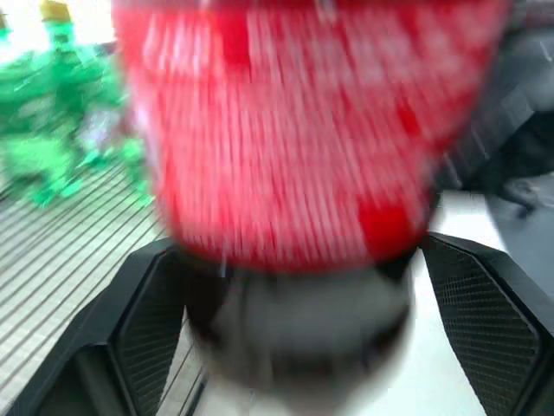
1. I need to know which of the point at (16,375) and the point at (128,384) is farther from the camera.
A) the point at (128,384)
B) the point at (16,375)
B) the point at (16,375)
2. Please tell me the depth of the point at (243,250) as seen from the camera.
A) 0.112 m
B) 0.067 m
B) 0.067 m
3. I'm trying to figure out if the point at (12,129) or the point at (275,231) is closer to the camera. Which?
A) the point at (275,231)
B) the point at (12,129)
A) the point at (275,231)
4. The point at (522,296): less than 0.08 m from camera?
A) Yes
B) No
A) Yes
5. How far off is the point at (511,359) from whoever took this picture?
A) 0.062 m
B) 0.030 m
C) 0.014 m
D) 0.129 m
A) 0.062 m
